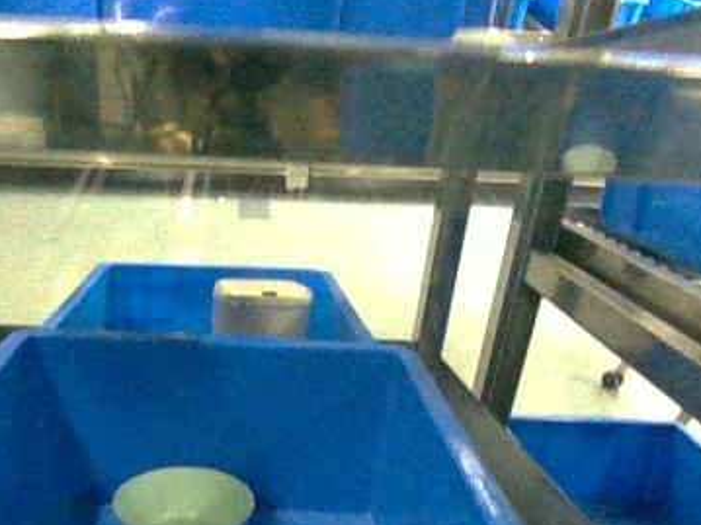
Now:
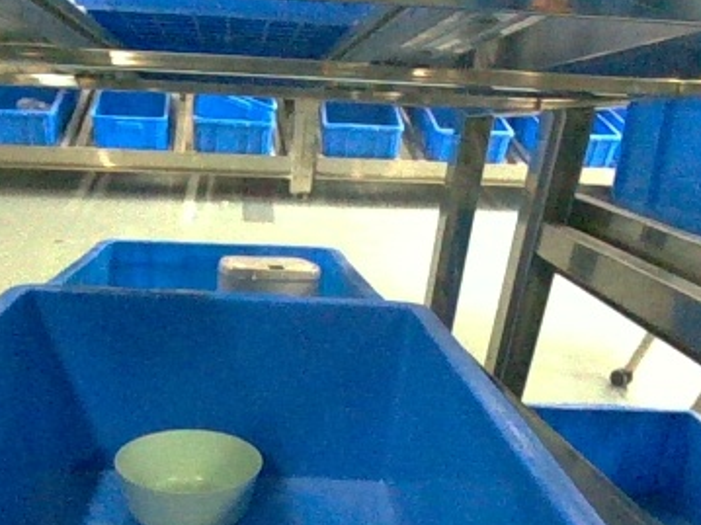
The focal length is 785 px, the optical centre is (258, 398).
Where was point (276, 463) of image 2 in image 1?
[268, 499]
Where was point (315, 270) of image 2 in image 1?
[307, 296]
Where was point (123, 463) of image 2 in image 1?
[122, 502]
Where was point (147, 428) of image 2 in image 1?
[144, 465]
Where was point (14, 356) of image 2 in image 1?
[16, 404]
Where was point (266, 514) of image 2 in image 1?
out of view
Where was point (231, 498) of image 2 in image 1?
out of view
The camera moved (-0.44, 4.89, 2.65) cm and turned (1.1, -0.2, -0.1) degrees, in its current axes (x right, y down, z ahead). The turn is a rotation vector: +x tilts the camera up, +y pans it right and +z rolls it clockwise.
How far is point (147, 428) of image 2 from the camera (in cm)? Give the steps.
Same point in image 1: (144, 465)
Lens distortion: small
With the camera's turn undone = (144, 465) rotated by (-1.1, 0.2, 0.1) degrees = (146, 480)
Disparity in y = 480 - 428 = 52 px
Pixels from centre = 480 - 398 = 82 px
Depth = (focal length * move down - pixels from centre * move ahead) / disparity = (785 * 4.89 - 82 * 2.65) / 52 = (3838.65 - 217.3) / 52 = 3621.35 / 52 = 69.6 cm
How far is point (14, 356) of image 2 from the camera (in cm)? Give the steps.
Same point in image 1: (16, 404)
Lens distortion: small
With the camera's turn undone = (16, 404) rotated by (-1.1, 0.2, 0.1) degrees = (19, 419)
Disparity in y = 419 - 356 = 63 px
Pixels from centre = 419 - 398 = 21 px
Depth = (focal length * move down - pixels from centre * move ahead) / disparity = (785 * 4.89 - 21 * 2.65) / 63 = (3838.65 - 55.65) / 63 = 3783 / 63 = 60.0 cm
